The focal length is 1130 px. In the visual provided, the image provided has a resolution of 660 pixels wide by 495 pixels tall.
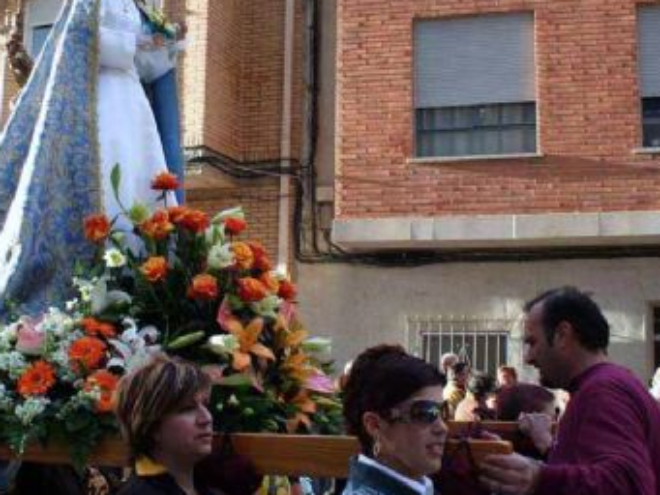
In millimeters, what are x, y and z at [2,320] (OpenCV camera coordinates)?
(-1098, 244, 3753)

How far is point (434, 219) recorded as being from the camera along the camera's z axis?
45.4 ft

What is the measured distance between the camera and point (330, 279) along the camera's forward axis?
583 inches

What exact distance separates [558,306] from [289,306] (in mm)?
937

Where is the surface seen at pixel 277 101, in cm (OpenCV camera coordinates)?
(-72, -201, 1551)

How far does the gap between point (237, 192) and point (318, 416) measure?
38.7 feet

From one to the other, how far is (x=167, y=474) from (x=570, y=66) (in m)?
11.8

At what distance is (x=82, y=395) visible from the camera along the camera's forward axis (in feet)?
10.5

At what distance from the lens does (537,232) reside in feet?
44.3

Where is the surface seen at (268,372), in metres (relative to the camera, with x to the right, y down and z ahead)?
(-0.20, 0.40, 3.59)

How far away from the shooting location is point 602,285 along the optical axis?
13.8 metres

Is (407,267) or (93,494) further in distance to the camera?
(407,267)

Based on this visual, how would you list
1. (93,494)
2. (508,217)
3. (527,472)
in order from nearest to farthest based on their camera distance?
(527,472)
(93,494)
(508,217)

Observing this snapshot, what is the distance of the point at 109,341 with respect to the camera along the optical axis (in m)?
3.47

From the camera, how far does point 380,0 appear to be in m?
14.4

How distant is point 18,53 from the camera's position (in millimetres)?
8347

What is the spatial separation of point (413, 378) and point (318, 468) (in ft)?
1.37

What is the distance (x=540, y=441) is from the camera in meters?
3.82

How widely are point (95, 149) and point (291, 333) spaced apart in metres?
1.11

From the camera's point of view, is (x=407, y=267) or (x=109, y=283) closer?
(x=109, y=283)

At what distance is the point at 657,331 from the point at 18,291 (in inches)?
447

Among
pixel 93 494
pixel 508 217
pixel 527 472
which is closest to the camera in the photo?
pixel 527 472

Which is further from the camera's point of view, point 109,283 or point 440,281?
point 440,281
